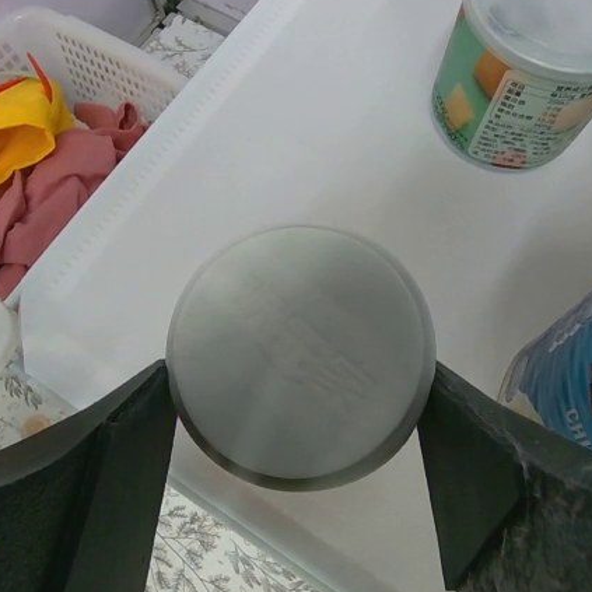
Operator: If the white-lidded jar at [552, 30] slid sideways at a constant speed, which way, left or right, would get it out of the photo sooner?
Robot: right
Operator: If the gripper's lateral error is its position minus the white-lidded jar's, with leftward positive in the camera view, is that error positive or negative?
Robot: positive
